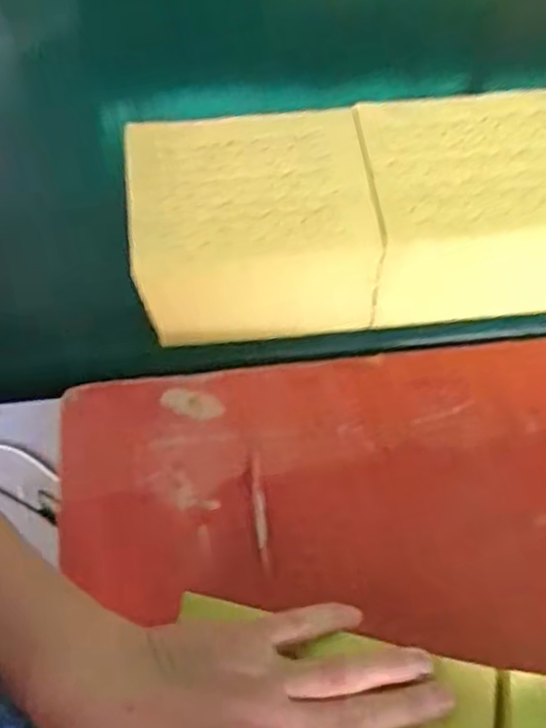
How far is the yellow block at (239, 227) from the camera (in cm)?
50.2
